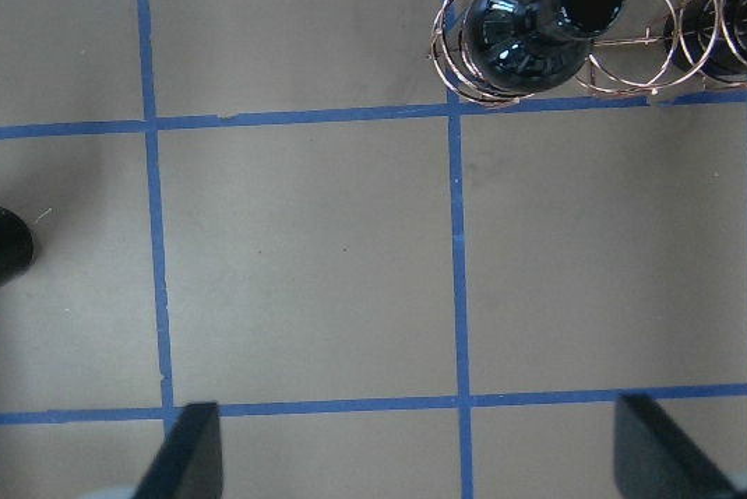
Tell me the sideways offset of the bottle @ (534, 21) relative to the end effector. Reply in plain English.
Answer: The side offset from the fingertips to the bottle @ (534, 21) works out to 70mm right.
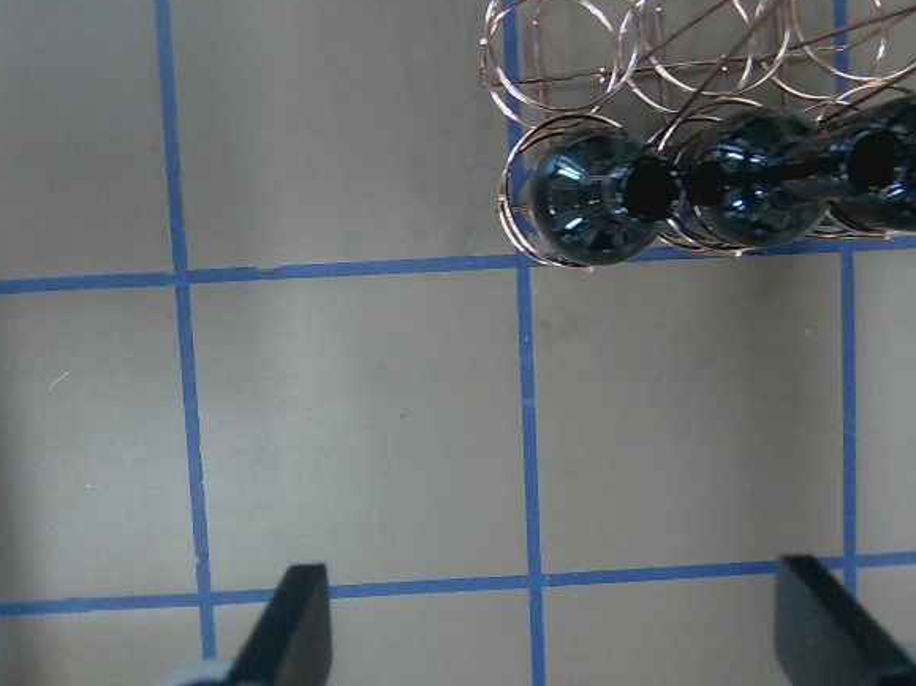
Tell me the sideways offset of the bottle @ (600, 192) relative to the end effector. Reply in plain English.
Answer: The side offset from the fingertips to the bottle @ (600, 192) works out to 30mm right.
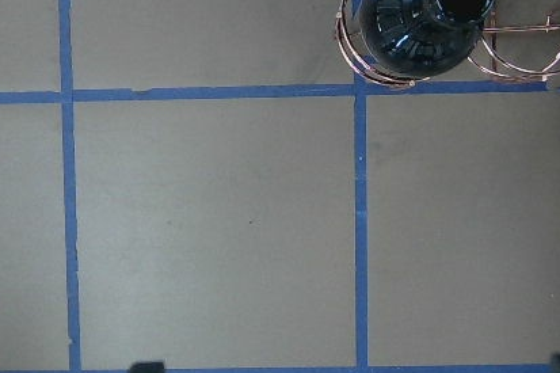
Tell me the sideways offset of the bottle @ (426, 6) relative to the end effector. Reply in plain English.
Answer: The side offset from the fingertips to the bottle @ (426, 6) works out to 41mm right.
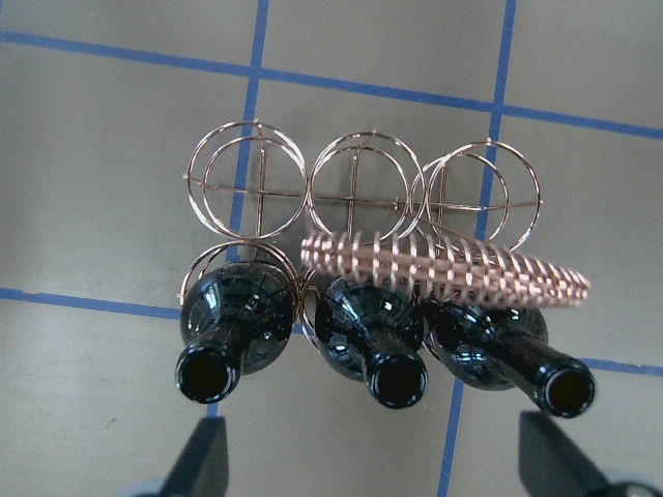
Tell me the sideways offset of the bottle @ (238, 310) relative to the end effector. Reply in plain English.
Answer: The side offset from the fingertips to the bottle @ (238, 310) works out to 65mm left.
